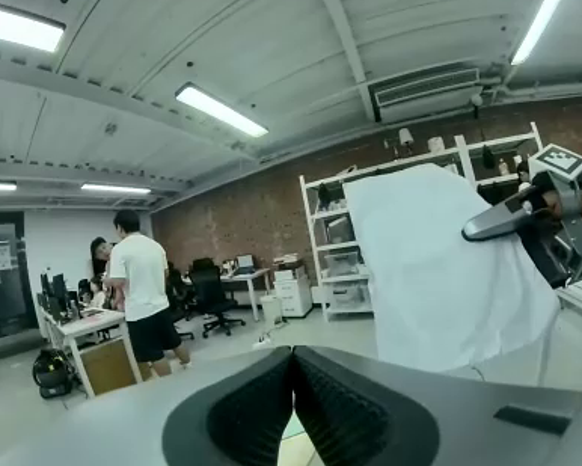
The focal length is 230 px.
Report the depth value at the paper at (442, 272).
0.8 feet
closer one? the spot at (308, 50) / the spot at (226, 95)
the spot at (308, 50)
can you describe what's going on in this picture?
it's a wide view of an indoor workspace with a brick wall, desks, office chairs and a tall white rack. a robot arm on the right is by a big white cloth, and dark gripper fingers poke in at the bottom. on the left, someone in a white top and black shorts stands by a desk, with someone else just behind.
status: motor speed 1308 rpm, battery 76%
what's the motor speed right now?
the motor speed is 1308 rpm.
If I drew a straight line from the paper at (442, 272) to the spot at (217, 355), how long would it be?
9.0 feet
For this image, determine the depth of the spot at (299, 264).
11.4 feet
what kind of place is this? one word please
office
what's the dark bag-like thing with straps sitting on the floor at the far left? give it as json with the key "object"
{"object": "backpack"}
